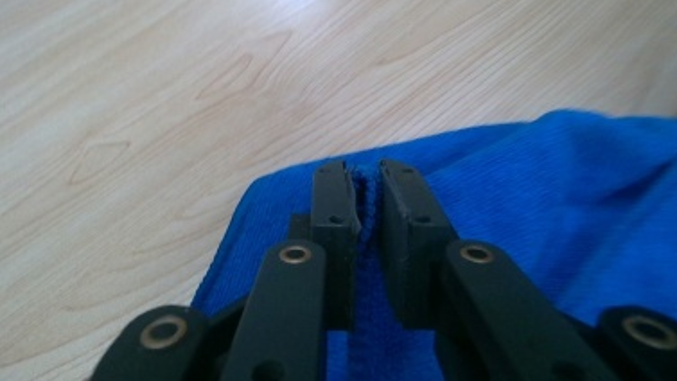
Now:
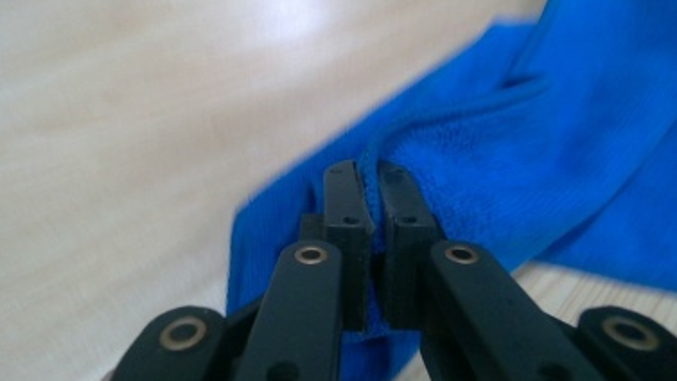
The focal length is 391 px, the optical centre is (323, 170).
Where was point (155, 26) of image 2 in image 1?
[112, 176]
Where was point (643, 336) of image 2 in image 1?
on the gripper
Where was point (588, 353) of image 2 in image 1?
on the gripper
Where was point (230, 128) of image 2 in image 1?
hidden
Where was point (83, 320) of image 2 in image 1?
out of view
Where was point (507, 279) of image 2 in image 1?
on the gripper
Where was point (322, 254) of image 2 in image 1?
on the gripper
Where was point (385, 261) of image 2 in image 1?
on the gripper
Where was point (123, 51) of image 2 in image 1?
[77, 220]
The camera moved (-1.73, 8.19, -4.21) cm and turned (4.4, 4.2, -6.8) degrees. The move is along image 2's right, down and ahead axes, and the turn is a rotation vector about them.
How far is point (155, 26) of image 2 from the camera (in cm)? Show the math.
Match in image 1: (112, 176)
Lens distortion: small
Without the rotation = (112, 176) rotated by (-4.4, -4.2, 6.8) degrees = (72, 179)
Shift in y = 179 − 26 = 153 px
Pixels from centre = 179 − 170 = 9 px
Depth = (focal length × move down − pixels from centre × move ahead) ÷ shift = (391 × 8.19 − 9 × (-4.21)) ÷ 153 = (3202.29 − (-37.89)) ÷ 153 = 3240.18 ÷ 153 = 21.2 cm
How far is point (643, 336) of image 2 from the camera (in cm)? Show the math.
Match in image 1: it moves with the camera, so can't triangulate
Depth by eye ≈ 5.6 cm
